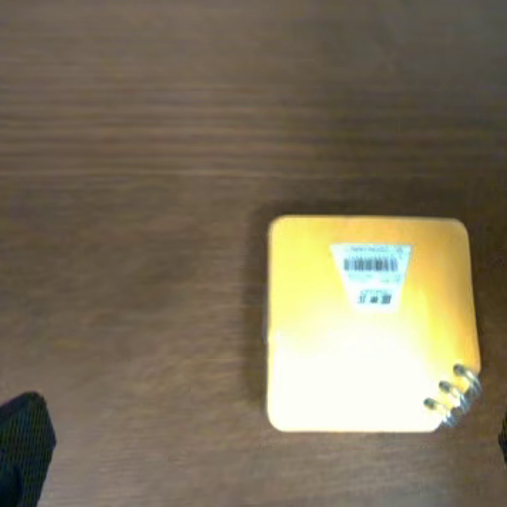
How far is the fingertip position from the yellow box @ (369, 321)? The straight-line distance between the gripper tips and the yellow box @ (369, 321) is 8.5 centimeters.
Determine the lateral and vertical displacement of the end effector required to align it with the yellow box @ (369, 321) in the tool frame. To line the gripper up with the yellow box @ (369, 321) in its own frame, it should move 3.3 centimeters right and 2.7 centimeters down.
